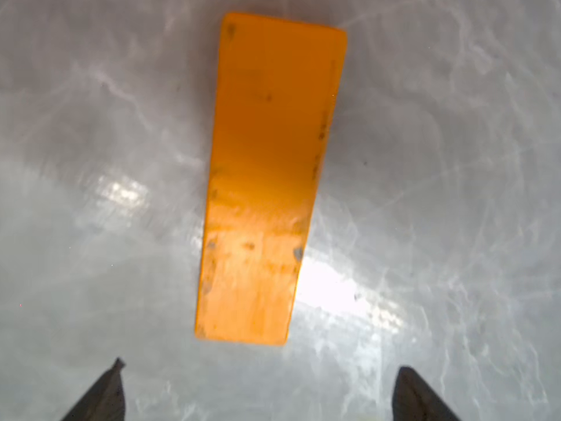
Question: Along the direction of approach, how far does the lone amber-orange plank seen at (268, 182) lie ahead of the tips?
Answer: 24mm.

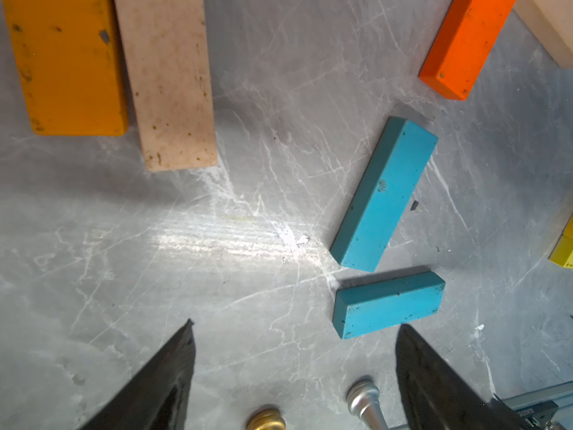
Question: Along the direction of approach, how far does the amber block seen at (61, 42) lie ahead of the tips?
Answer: 38mm.

